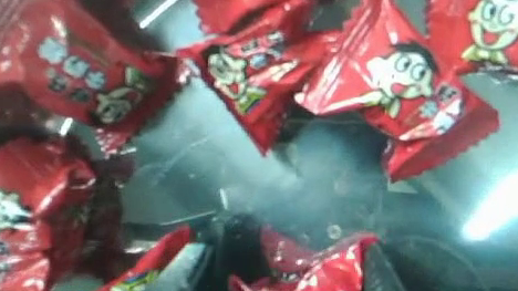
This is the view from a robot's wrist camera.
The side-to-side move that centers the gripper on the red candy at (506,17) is 4.2cm to the right.
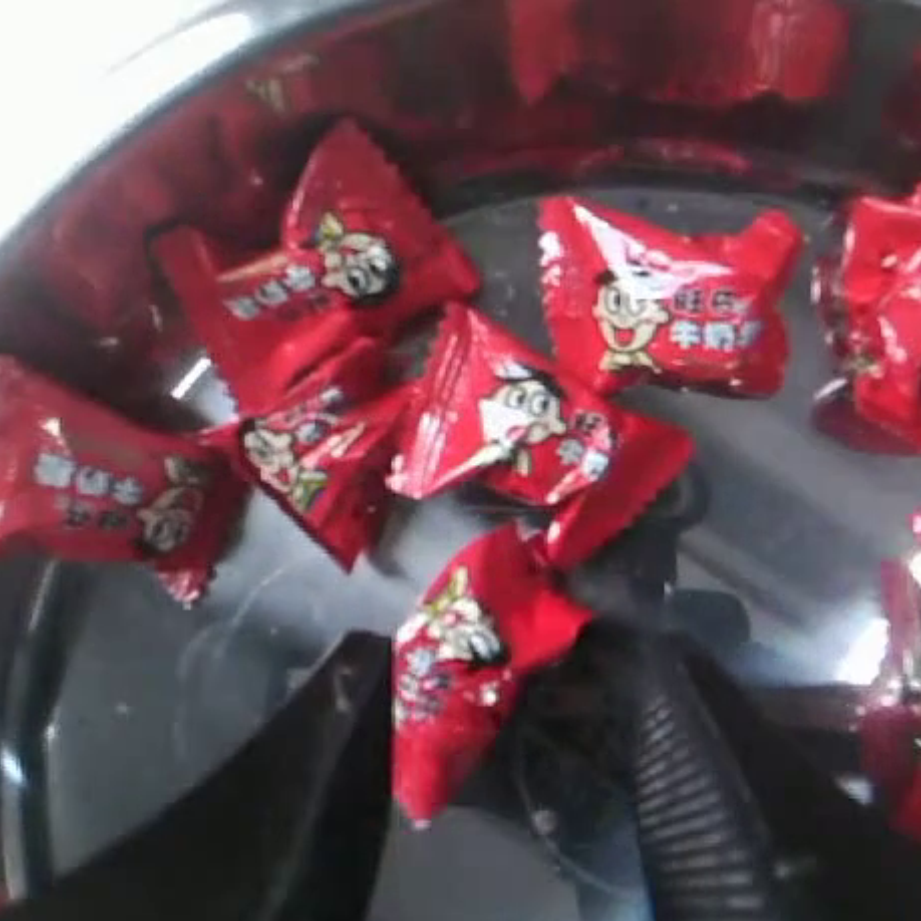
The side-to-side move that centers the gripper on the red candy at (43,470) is 6.6cm to the left.
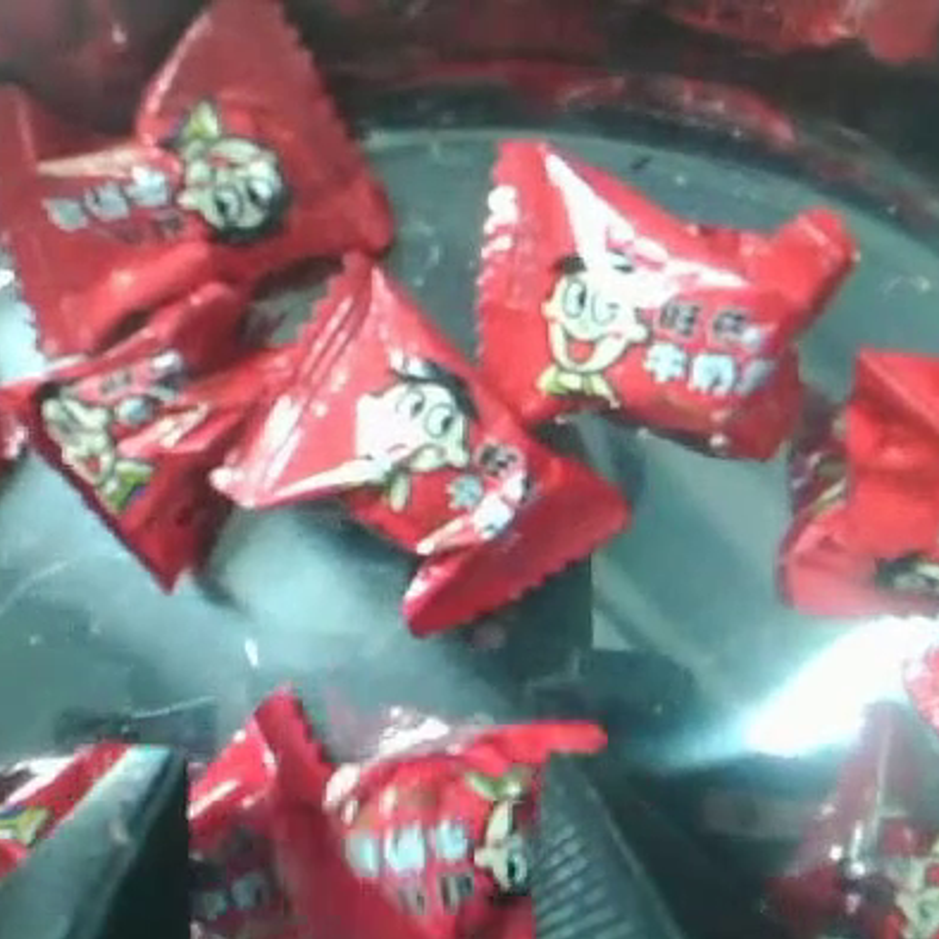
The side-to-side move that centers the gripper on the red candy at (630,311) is 2.6cm to the right.
